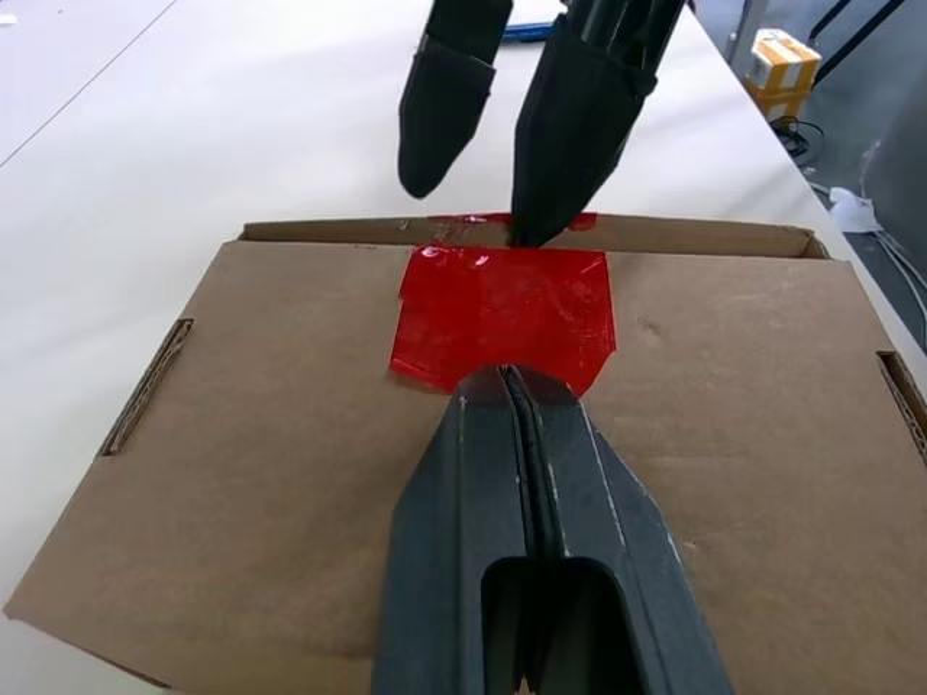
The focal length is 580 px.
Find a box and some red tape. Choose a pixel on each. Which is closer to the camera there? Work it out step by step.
Box: pixel (210, 561), depth ~ 8.7 cm
Red tape: pixel (481, 304), depth ~ 12.1 cm
Compare the depths: 8.7 < 12.1
Closer: box
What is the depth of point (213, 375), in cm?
11.3
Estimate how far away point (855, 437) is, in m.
0.097
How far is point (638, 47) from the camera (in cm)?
11.3
